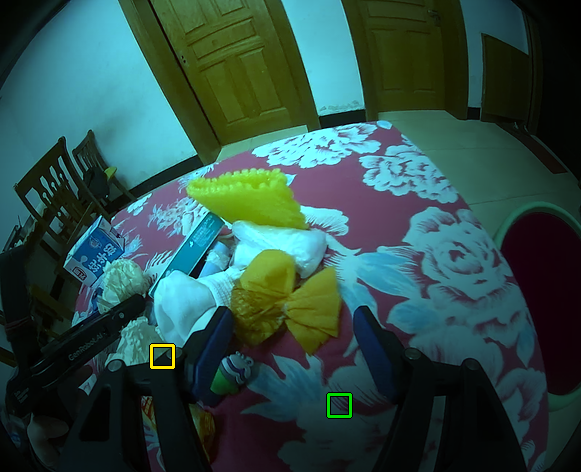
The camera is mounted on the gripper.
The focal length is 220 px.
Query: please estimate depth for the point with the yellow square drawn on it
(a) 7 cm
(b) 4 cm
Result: (a) 7 cm
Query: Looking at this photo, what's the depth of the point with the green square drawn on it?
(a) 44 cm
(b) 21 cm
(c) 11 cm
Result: (c) 11 cm
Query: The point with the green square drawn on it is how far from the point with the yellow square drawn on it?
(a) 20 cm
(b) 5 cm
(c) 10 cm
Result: (c) 10 cm
